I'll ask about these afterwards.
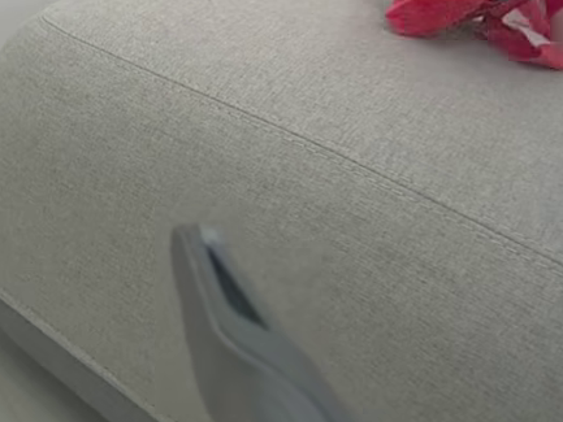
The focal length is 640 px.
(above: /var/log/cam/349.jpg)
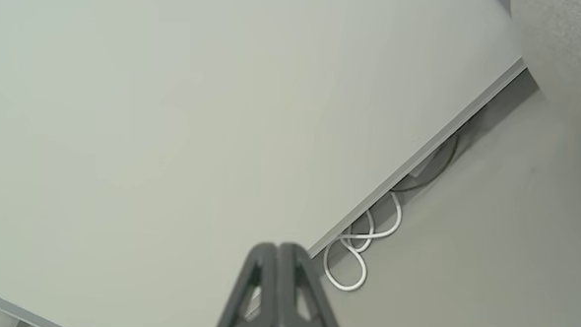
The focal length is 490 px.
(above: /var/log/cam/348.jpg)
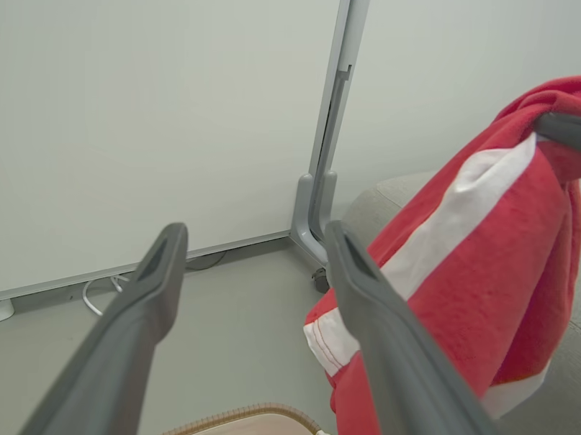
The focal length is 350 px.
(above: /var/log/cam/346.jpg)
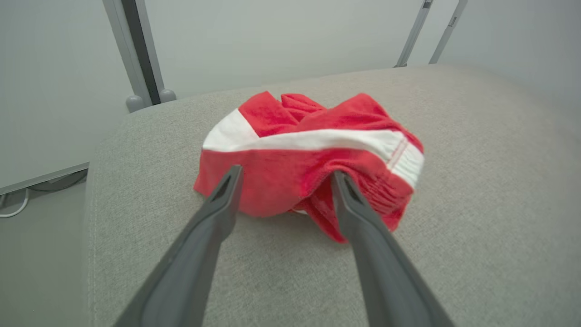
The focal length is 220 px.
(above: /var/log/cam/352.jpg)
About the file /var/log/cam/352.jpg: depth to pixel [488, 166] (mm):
288
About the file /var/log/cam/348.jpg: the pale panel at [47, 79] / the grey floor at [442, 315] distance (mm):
661
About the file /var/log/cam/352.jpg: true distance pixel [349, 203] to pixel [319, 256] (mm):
123
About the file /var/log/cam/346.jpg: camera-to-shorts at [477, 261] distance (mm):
159
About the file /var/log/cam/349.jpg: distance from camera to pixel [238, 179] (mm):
364
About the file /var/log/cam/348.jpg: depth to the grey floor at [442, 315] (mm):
678
